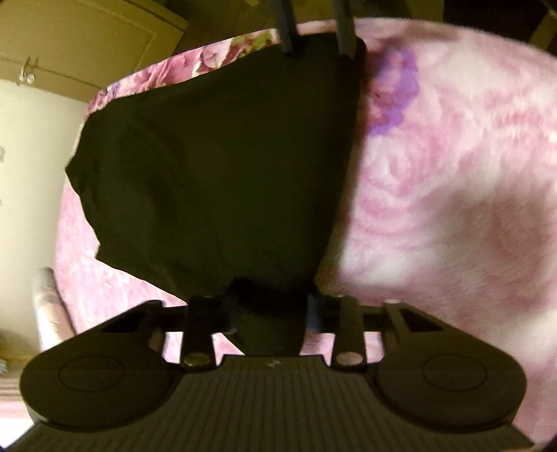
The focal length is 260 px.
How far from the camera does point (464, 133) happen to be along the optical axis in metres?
0.11

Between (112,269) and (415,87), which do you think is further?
(112,269)

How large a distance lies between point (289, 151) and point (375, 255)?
0.08m

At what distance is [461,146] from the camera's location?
4.31 inches

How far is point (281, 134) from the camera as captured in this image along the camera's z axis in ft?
0.55

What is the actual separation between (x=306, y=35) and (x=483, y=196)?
0.522 ft

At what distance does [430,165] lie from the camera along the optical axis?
12.1cm

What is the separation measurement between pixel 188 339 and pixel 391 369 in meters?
0.06

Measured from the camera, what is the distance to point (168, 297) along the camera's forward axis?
252mm

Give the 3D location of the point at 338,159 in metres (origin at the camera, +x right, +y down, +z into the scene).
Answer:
(0.038, -0.041, 0.149)

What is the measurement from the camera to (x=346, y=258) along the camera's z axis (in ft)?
0.49

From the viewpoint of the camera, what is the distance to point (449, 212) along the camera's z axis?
11.4cm

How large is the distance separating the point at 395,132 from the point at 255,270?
0.12m

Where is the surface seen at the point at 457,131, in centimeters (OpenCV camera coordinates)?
(9.9, -5.2, 11.1)

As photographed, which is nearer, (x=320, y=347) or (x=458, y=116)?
(x=458, y=116)

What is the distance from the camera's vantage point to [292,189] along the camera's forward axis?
6.15 inches

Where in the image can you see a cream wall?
(31,174)

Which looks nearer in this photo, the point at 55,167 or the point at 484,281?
the point at 484,281
